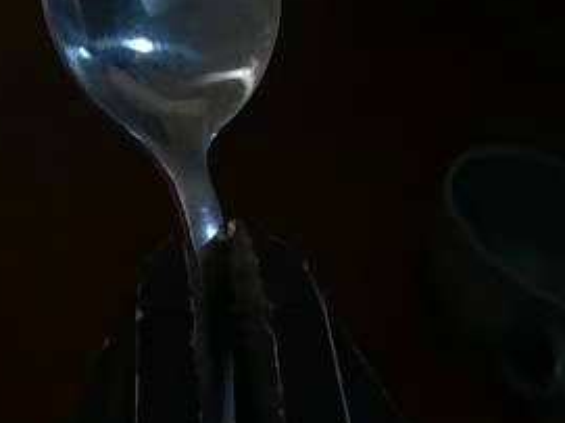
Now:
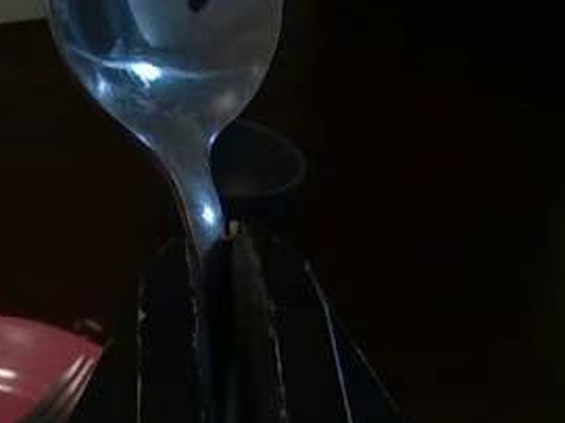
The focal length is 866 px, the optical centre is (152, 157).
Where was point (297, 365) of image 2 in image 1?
on the gripper
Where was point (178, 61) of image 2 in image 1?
moved
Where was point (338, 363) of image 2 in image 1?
on the gripper
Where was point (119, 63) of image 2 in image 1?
moved
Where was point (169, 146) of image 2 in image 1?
moved
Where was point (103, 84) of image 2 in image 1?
moved
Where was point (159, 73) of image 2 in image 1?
moved
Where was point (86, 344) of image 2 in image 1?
out of view
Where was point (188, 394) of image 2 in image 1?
on the gripper
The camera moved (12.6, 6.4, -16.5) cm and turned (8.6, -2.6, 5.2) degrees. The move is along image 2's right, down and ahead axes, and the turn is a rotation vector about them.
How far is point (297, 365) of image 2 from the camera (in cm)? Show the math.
In image 1: it moves with the camera, so can't triangulate
Estimated depth ≈ 7.6 cm
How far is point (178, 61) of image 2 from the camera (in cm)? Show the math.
In image 1: it moved, so can't triangulate
Estimated depth ≈ 12.2 cm
